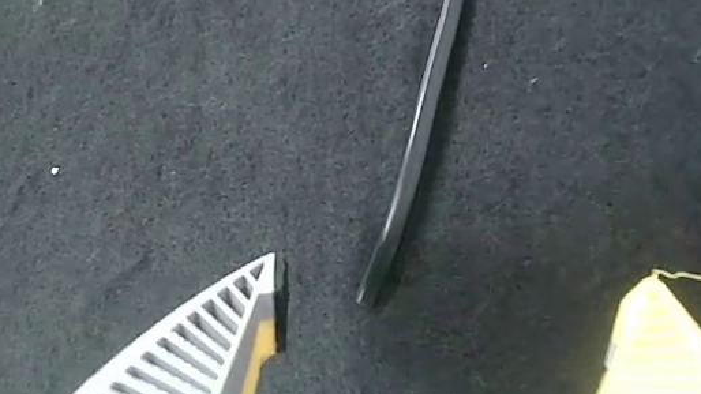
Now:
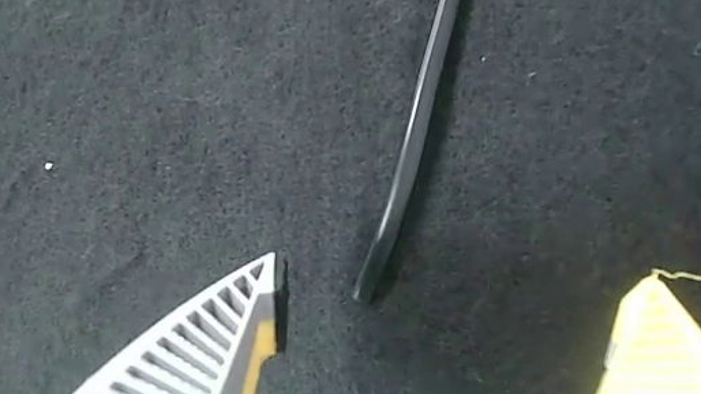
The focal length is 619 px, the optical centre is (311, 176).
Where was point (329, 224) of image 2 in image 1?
[332, 228]
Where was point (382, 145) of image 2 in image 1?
[385, 150]
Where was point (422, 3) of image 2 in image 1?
[424, 10]
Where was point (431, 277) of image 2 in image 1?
[434, 281]
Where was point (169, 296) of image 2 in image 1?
[174, 299]
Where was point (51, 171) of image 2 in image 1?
[57, 175]
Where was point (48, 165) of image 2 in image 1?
[54, 170]
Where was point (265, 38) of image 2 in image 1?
[269, 45]
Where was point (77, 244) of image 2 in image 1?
[82, 248]
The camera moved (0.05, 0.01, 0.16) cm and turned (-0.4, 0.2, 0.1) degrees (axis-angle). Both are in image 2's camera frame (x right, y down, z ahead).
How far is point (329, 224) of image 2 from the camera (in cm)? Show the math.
Match in image 1: (332, 228)
Lens distortion: small
Corrected for the turn = (332, 228) rotated by (0.4, -0.2, -0.1) degrees = (330, 224)
Shift in x = 330 - 329 = 1 px, too small to triangulate
Depth by eye ~ 14.5 cm
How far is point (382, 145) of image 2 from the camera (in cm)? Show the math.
Match in image 1: (385, 150)
Lens distortion: small
Corrected for the turn = (385, 150) rotated by (0.4, -0.2, -0.1) degrees = (383, 146)
Shift in x = 383 - 382 = 1 px, too small to triangulate
Depth by eye ~ 14.3 cm
